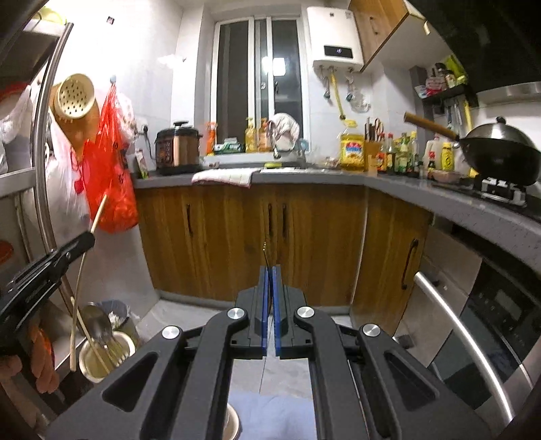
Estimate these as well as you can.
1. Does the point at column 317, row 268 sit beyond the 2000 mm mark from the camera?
nope
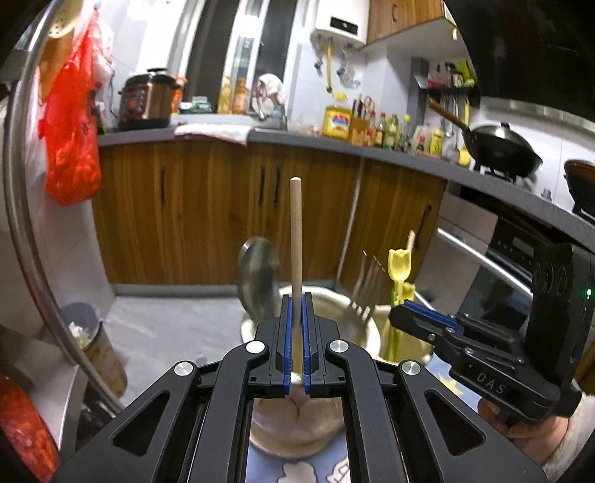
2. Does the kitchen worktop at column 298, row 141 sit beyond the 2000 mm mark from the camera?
nope
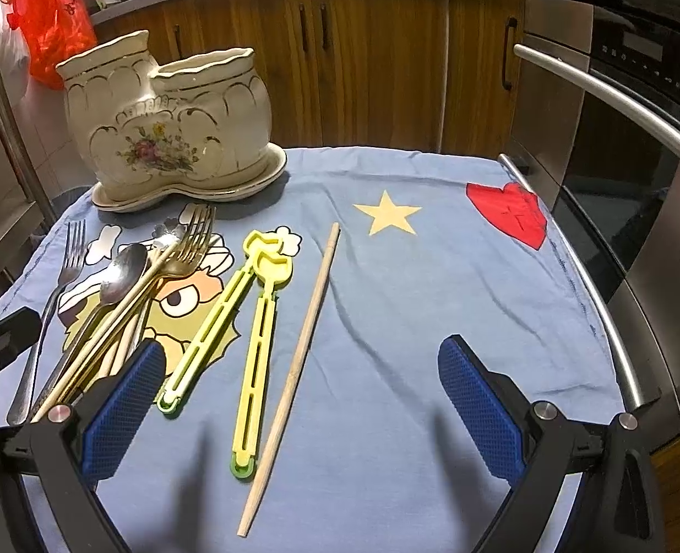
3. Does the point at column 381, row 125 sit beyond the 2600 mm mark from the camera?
nope
